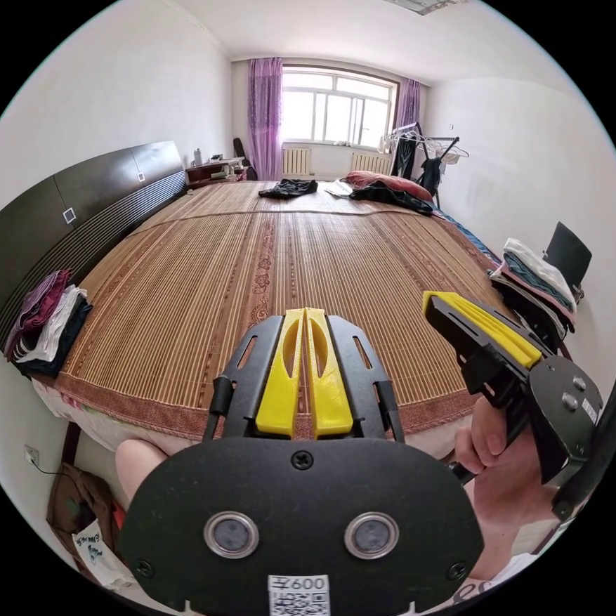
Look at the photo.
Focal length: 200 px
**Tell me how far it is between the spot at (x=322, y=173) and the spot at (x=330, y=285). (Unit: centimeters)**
685.6

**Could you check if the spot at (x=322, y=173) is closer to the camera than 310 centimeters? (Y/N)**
N

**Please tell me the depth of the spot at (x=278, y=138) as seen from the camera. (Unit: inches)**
197.0

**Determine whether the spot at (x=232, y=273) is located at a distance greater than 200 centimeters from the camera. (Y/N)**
N

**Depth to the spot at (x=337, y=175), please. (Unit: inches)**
233.9

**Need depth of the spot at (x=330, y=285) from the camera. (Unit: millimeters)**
949

